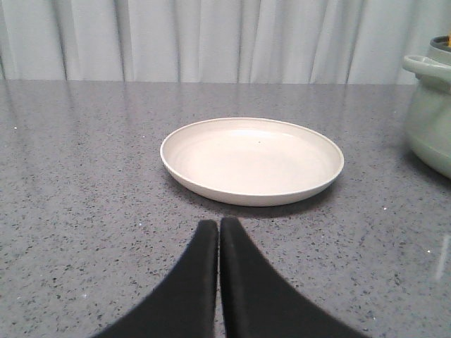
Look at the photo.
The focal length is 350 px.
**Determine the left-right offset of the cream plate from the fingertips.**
right 3.2 centimetres

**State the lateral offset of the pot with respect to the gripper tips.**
right 22.3 centimetres

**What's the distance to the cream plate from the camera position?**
40.1 centimetres

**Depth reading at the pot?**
36.7 centimetres

